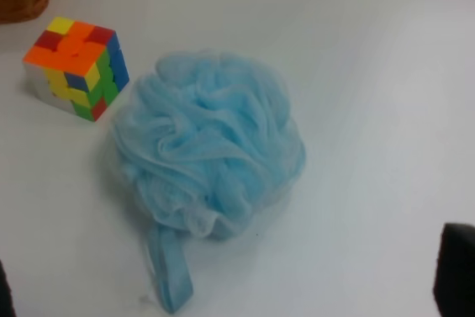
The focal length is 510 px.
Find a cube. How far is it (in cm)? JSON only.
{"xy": [76, 66], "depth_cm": 34.8}
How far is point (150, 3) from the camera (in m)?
0.476
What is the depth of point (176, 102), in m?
0.300
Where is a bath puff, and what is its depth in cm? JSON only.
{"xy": [208, 142], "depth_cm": 28.8}
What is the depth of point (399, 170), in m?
0.358
